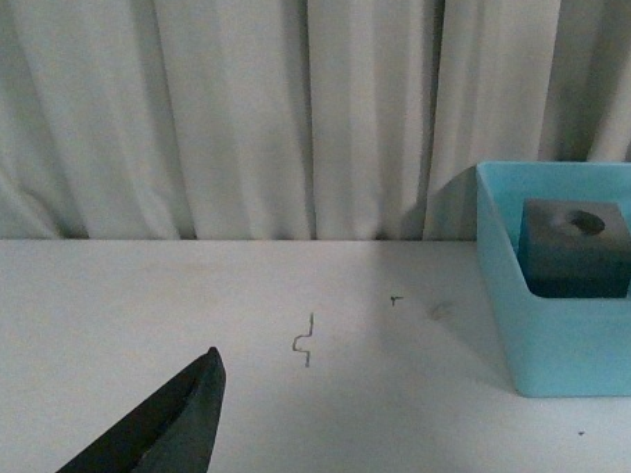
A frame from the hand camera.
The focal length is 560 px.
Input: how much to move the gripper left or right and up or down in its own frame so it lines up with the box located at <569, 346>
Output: right: 12.1 cm, down: 19.2 cm
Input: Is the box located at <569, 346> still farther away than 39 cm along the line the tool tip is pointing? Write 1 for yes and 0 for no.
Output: 0
